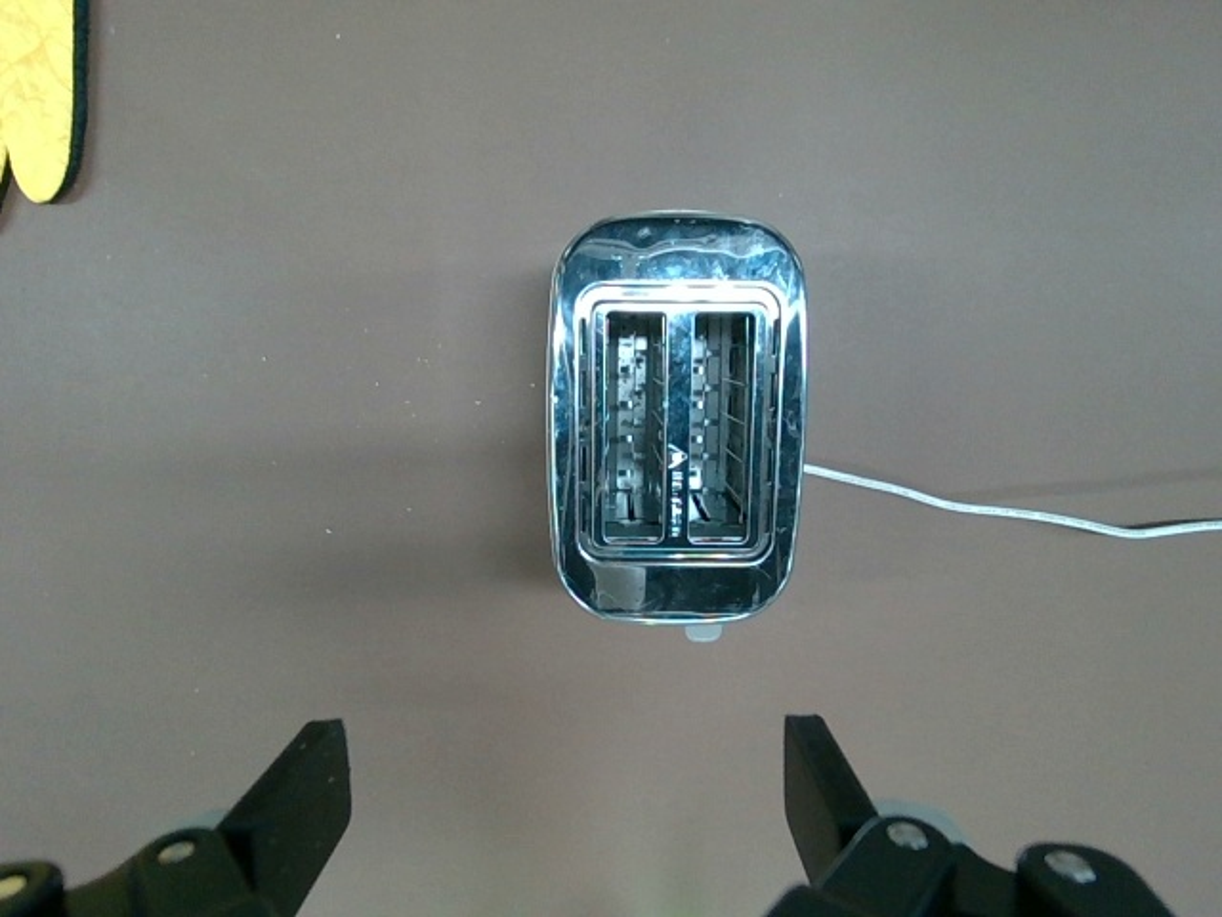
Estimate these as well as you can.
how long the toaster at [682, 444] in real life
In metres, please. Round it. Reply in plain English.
Estimated 0.25 m.
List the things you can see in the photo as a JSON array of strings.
["toaster", "power cord", "yellow item with dark trim", "gripper fingers", "table surface"]
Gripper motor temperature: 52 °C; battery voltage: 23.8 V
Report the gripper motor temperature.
The gripper motor temperature is 52 °C.
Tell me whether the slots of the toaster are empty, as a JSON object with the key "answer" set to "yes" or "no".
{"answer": "yes"}
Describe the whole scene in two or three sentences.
A shiny metal two-slot toaster sits on a plain grey-brown surface, seen from above, with a pale cord running off to the right. Part of a yellow item with dark trim shows in the top left corner. Two black gripper fingers reach in from the bottom edge, and small specks are scattered over the surface.
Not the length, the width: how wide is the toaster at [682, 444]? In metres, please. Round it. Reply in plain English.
About 0.15 m across.
